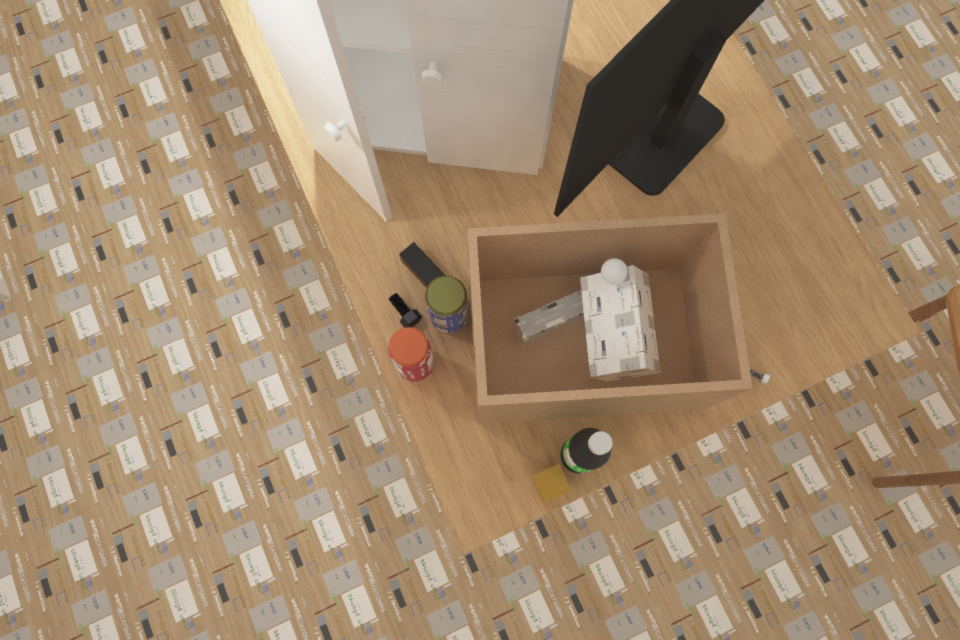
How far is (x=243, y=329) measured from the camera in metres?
2.057

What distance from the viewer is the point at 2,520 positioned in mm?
1930

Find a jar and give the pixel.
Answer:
(411, 354)

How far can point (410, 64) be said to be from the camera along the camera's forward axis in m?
1.389

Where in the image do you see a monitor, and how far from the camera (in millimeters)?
[643, 89], 1024 millimeters

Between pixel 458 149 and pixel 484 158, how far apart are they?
0.051 m

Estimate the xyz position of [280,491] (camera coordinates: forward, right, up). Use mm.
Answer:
(1950, -522, -449)

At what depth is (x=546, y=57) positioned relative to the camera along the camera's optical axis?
99.9cm

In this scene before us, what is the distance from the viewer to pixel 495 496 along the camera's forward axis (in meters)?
1.208

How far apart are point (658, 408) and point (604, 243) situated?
0.278 m

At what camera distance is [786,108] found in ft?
7.317

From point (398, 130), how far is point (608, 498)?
1115mm

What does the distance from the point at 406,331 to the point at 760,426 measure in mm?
1246

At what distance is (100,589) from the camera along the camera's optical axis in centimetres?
188.9

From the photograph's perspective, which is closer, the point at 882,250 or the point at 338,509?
the point at 338,509

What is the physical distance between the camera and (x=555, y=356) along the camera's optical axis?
1263 mm

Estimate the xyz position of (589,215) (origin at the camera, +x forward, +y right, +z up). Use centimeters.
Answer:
(132.9, 19.5, 18.6)

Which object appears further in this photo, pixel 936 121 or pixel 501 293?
pixel 936 121

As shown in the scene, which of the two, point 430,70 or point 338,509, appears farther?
point 338,509
